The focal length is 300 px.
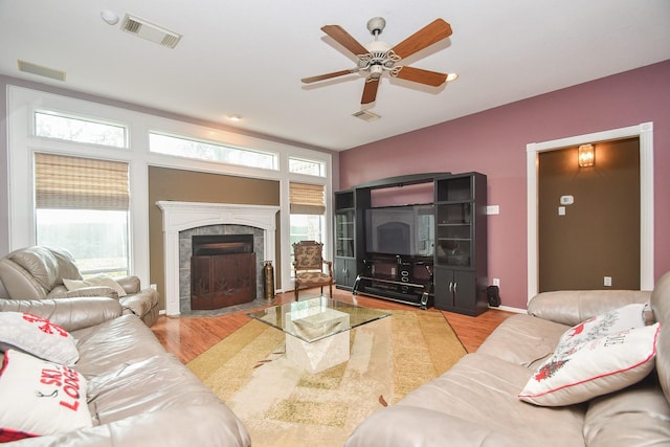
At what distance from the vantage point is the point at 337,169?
6.36 metres

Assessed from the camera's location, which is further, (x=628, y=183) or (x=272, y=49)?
(x=628, y=183)

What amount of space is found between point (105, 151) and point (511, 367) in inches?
179

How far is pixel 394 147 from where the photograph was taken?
5391 mm

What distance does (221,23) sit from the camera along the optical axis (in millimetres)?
2387

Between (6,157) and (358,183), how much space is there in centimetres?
483

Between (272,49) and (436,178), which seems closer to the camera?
(272,49)

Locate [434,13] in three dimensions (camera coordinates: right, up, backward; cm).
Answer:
(76, 161, -229)

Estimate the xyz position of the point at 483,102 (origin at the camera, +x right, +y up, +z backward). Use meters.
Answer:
(1.94, 1.59, -3.94)

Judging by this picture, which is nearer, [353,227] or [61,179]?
[61,179]

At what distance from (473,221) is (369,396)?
9.05 feet

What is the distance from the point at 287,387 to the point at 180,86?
10.9 feet

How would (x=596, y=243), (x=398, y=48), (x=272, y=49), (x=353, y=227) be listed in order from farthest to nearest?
1. (x=353, y=227)
2. (x=596, y=243)
3. (x=272, y=49)
4. (x=398, y=48)

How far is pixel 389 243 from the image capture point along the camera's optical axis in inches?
198

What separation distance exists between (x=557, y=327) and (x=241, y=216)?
4.14 m

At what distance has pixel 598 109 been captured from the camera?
132 inches

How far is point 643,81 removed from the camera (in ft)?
10.1

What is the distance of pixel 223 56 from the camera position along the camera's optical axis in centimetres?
282

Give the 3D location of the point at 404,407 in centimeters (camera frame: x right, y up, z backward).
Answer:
(23, -60, -98)

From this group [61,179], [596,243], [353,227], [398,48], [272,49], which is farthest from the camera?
[353,227]

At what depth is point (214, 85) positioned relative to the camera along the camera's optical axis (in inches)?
133

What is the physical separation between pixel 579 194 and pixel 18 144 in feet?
22.6

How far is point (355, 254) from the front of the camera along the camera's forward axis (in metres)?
5.39
